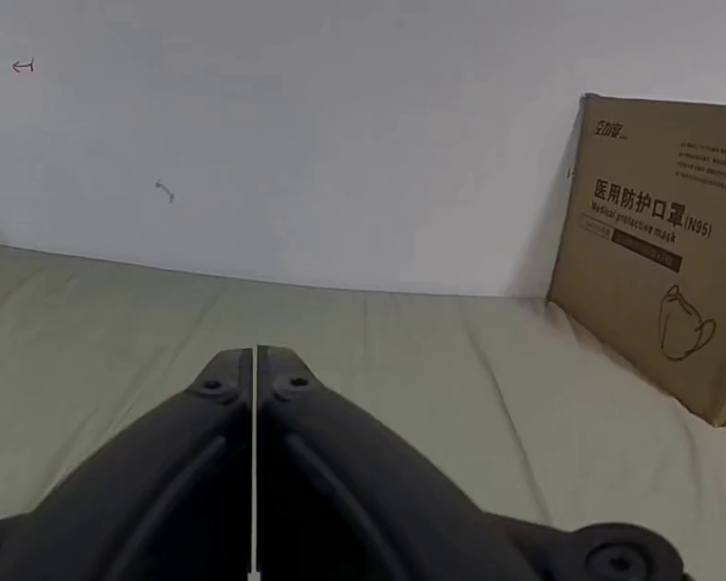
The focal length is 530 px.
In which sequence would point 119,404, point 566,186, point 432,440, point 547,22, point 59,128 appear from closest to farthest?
point 119,404 → point 432,440 → point 59,128 → point 547,22 → point 566,186

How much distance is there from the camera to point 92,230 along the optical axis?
3.270ft

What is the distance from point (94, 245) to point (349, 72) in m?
0.647

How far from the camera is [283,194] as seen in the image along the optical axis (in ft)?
3.480

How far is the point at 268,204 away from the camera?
1.062 meters

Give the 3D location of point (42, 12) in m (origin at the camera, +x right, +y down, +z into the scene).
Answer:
(-0.631, -0.527, 0.802)

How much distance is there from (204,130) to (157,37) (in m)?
0.211

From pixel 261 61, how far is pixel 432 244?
543mm

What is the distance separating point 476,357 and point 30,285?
788mm

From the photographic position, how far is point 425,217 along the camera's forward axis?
1.153 m

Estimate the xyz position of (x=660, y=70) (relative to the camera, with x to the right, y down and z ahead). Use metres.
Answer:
(0.801, -0.500, 1.177)

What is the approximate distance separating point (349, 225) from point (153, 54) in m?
0.537

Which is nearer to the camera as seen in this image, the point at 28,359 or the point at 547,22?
the point at 28,359

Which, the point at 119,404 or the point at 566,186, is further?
the point at 566,186

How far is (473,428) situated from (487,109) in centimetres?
69.8

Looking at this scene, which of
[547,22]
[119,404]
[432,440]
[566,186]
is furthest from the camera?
[566,186]

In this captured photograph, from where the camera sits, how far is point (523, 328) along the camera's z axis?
1.077m

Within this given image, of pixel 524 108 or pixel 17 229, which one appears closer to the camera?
pixel 17 229

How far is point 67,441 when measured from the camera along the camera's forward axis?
511 mm

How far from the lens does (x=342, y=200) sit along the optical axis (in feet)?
3.591

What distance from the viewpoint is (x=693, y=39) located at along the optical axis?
1.174 meters

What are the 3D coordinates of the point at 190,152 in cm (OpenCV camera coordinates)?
(-34.2, -26.8, 98.5)

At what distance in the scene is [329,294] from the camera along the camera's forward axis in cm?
108.9
